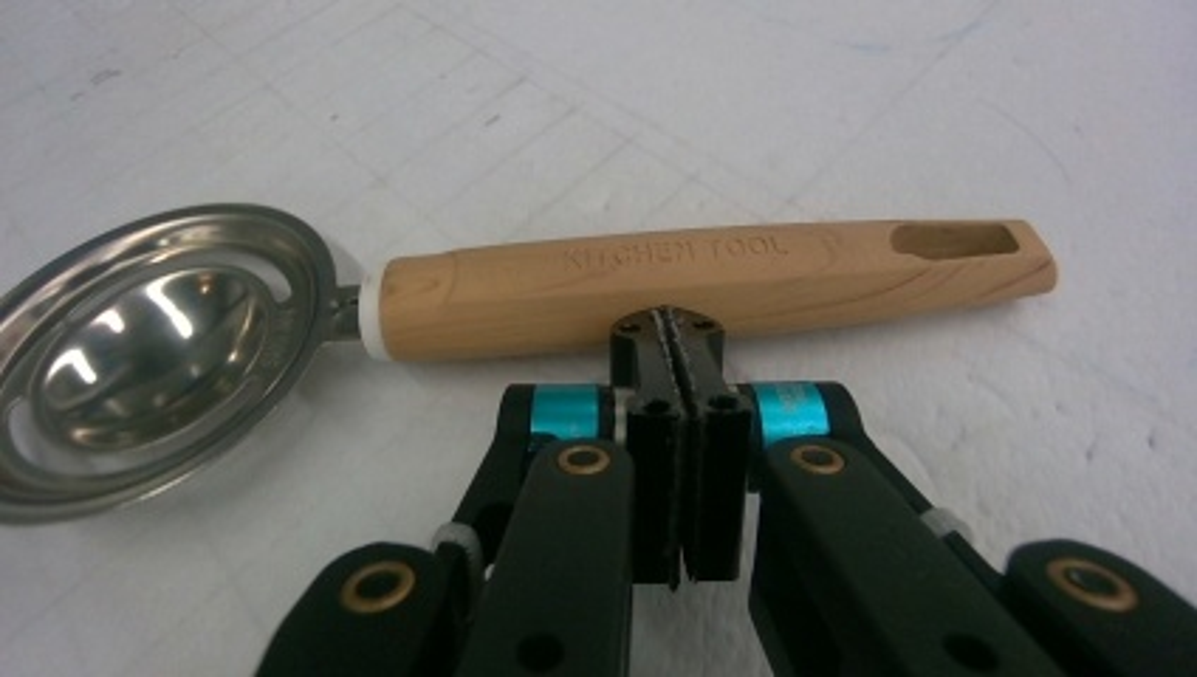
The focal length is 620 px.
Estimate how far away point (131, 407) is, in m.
0.11
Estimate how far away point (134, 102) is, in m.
0.17
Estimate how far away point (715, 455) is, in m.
0.07
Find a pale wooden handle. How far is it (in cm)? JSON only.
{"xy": [512, 300], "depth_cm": 9.3}
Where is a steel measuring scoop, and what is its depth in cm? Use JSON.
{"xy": [165, 331], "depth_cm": 12.0}
